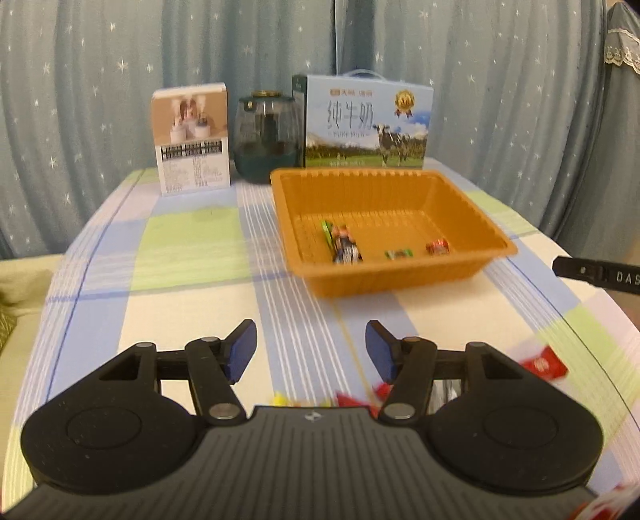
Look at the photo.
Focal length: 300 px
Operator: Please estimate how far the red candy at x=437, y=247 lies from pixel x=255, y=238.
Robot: Around 24.0 centimetres, point to point.
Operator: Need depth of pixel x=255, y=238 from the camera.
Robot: Roughly 39.3 centimetres.
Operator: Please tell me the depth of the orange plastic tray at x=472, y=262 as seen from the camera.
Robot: The orange plastic tray at x=472, y=262 sits about 29.6 centimetres away.
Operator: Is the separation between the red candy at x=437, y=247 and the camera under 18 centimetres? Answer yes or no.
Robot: No.
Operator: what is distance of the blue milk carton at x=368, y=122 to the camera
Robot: Looks like 53.2 centimetres.
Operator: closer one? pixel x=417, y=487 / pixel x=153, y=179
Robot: Pixel x=417, y=487 is closer to the camera.
